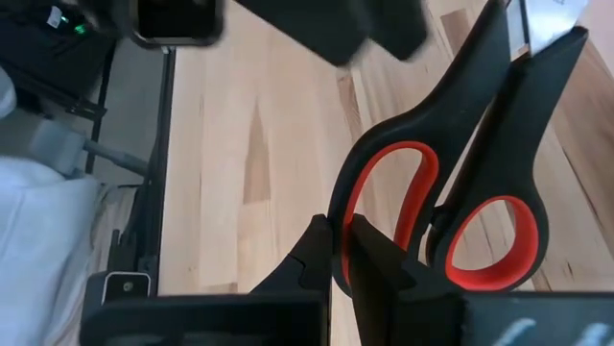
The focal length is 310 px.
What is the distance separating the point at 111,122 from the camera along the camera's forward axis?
5.673ft

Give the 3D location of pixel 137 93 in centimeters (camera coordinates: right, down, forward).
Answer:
(-98.0, -44.6, 172.1)

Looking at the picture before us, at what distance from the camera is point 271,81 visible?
32.3 centimetres

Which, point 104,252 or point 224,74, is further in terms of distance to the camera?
point 104,252

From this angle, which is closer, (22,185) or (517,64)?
(517,64)

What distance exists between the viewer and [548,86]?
0.089 meters

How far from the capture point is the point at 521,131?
94 millimetres

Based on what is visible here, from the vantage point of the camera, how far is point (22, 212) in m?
0.484

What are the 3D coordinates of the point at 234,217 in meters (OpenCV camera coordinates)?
(-0.072, 0.040, 0.285)

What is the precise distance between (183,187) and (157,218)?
4.2cm

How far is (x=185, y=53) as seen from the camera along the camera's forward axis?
0.399 m

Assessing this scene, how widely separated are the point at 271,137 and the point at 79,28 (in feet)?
1.542

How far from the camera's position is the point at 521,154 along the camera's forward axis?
0.319 feet

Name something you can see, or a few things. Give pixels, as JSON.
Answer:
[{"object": "scissors", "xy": [436, 208]}]

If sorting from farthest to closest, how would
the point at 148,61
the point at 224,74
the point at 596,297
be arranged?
the point at 148,61 → the point at 224,74 → the point at 596,297

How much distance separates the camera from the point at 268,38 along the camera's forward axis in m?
0.345

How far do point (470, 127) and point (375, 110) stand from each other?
17.6 centimetres

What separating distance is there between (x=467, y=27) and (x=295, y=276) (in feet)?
0.902
